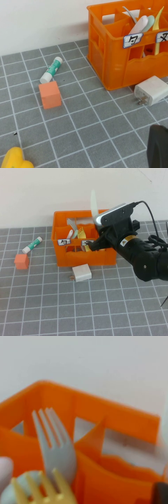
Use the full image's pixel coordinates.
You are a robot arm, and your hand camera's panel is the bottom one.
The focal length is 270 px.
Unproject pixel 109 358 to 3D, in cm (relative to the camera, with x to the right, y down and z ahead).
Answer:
(3.0, -7.3, 32.3)

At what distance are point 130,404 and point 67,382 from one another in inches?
3.50

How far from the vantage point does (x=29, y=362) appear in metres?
0.374

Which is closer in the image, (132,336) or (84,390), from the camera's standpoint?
(132,336)

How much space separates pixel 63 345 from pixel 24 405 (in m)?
0.119

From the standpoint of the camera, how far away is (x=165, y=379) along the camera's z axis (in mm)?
307

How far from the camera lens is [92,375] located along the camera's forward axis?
13.53 inches

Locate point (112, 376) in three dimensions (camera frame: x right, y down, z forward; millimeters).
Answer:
(35, -54, 332)

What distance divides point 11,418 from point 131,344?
6.12 inches

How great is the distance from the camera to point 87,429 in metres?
0.378

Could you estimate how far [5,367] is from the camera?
1.303 ft

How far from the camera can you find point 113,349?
0.315m

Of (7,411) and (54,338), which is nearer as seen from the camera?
(7,411)

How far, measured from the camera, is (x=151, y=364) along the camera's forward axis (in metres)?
0.305

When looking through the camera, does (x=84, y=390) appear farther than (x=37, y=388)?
Yes

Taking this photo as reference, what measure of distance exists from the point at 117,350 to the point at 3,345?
163mm

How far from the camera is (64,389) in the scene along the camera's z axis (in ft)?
0.868

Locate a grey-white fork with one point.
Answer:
[54, 449]
